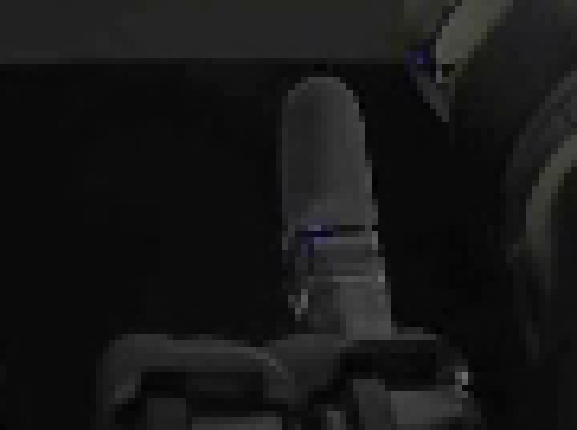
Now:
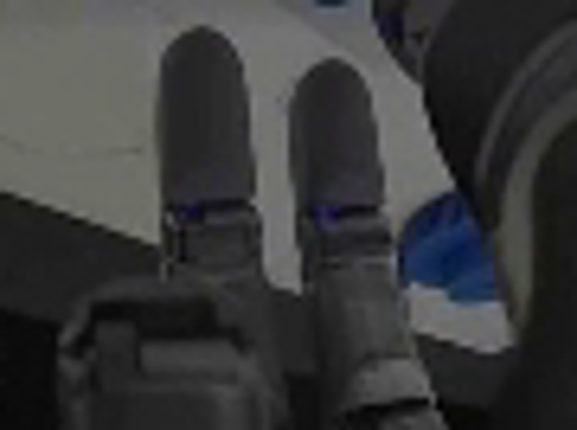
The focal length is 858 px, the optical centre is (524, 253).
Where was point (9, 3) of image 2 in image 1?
out of view
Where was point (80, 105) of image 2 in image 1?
out of view
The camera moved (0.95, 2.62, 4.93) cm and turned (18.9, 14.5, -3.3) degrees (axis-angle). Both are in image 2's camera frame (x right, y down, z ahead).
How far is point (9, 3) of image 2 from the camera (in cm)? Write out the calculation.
Same point in image 1: out of view, so can't triangulate
Depth ≈ 15.5 cm
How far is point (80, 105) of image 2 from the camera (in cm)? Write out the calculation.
Same point in image 1: out of view, so can't triangulate
Depth ≈ 19.1 cm
